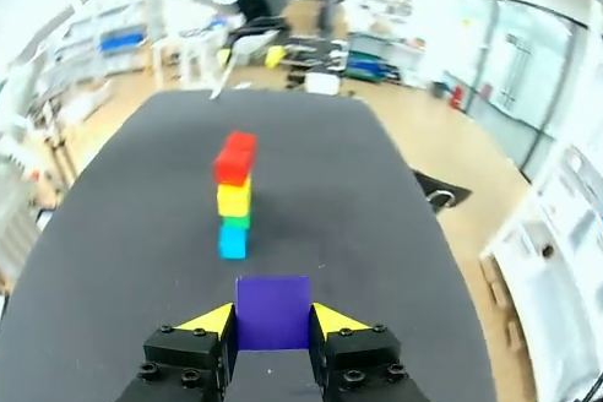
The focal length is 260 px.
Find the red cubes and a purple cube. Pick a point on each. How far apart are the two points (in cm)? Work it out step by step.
Red cubes: pixel (234, 159), depth ≈ 26.1 cm
Purple cube: pixel (272, 311), depth ≈ 11.1 cm
Gap across the image ≈ 10.9 cm
Depth gap = 26.1 − 11.1 = 15.0 cm
Total distance = √(gap across the image² + depth gap²) = √(10.9² + 15.0²) = 18.5 cm
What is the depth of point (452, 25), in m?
2.971
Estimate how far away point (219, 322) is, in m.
0.097
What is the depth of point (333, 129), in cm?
58.2
